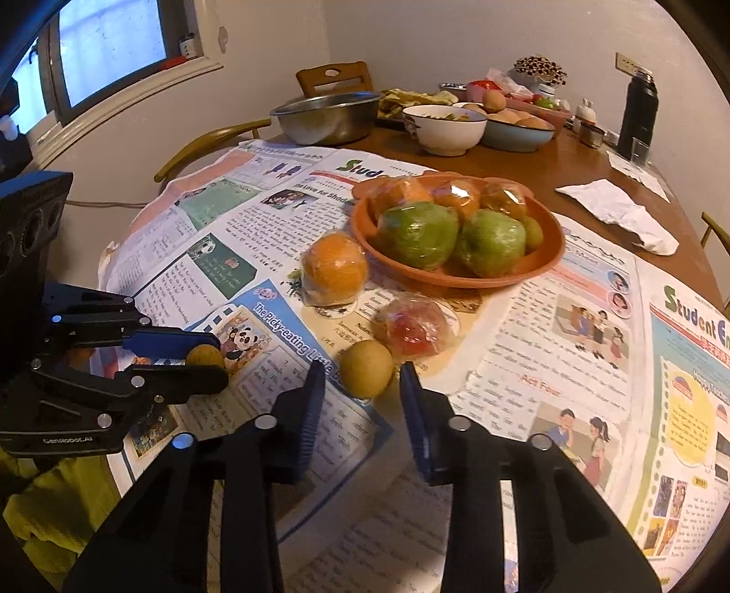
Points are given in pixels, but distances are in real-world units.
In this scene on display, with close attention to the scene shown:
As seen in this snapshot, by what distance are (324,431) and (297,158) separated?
362 mm

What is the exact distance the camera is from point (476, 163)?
30.9 cm

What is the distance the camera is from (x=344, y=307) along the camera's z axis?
0.558 ft

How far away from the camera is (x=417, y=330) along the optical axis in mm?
129

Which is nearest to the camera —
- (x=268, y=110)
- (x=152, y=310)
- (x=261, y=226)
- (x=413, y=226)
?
(x=413, y=226)

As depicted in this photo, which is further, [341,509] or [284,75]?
[284,75]

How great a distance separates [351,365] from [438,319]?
4.7 centimetres

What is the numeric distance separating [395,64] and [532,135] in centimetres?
104.3

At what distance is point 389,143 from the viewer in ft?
1.232

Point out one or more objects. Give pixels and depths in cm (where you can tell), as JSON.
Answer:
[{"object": "small tan fruit", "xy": [204, 356], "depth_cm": 13.3}, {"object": "orange bowl", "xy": [542, 264], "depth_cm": 14.9}, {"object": "wrapped red fruit", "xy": [418, 329], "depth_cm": 12.9}, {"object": "round wooden table", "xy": [588, 168]}]

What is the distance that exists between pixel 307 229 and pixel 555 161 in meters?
0.404

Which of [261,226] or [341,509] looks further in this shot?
[261,226]

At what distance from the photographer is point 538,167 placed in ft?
1.010

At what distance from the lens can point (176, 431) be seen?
12.0 centimetres

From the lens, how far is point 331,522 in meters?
0.091

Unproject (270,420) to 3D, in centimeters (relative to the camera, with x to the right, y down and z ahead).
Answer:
(-2.8, 3.7, 7.8)

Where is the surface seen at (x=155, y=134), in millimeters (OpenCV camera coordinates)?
(-734, -590, 656)

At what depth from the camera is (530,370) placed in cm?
12.8
